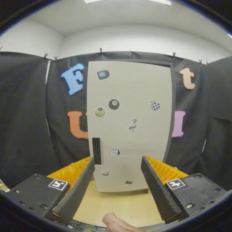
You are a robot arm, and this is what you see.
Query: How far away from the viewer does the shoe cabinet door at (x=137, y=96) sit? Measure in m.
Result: About 0.374 meters from the camera.
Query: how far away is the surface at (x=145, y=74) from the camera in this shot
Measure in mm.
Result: The camera is 365 millimeters from the surface at (x=145, y=74).
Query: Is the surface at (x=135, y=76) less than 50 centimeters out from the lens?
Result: yes
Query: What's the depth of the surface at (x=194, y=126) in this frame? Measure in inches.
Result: Maybe 35.4 inches.
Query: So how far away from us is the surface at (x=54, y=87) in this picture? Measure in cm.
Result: Estimated at 96.8 centimeters.
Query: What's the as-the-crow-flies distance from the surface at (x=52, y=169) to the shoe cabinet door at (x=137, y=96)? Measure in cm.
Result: Estimated: 125.9 centimeters.
